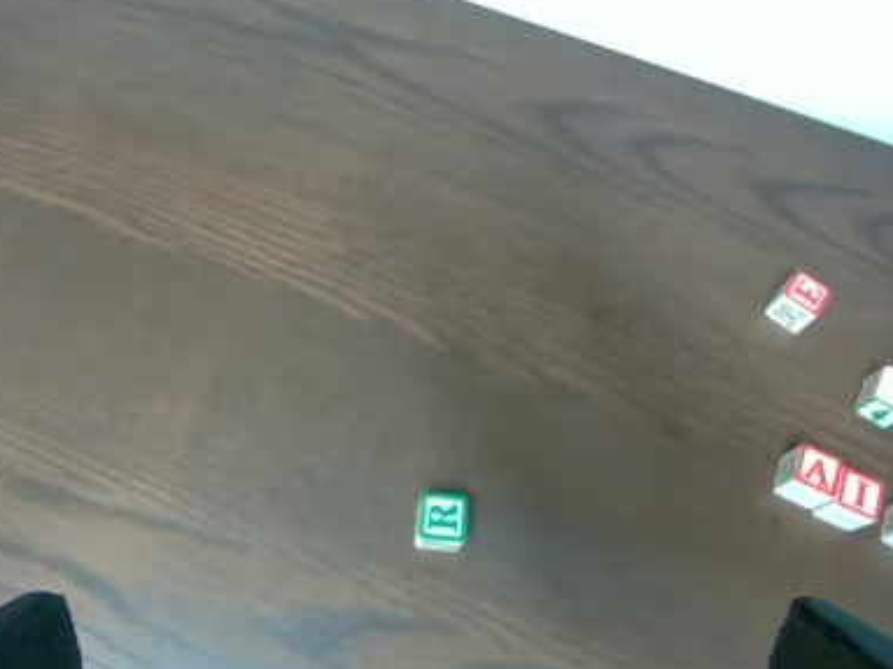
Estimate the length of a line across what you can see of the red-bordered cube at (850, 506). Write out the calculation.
Actual span ~ 4.1 cm
Edges: (841, 528), (866, 473)
Span in pixels = sqrt((866 - 841)**2 + (528 - 473)**2) = 60 px
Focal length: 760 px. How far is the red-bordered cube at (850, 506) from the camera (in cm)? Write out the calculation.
Depth = focal length * actual span / span in pixels = 760 * 4.1 / 60 = 51.9 cm
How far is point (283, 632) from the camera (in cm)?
46.7
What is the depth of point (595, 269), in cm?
59.5
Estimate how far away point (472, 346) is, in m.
0.56
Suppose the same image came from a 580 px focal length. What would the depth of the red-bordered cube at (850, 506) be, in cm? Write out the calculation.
Depth = focal length * actual span / span in pixels = 580 * 4.1 / 60 = 39.6 cm
